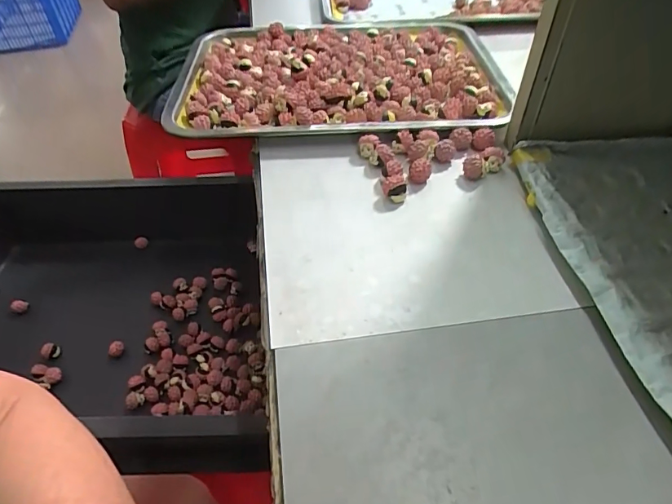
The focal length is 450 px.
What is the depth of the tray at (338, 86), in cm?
54.0
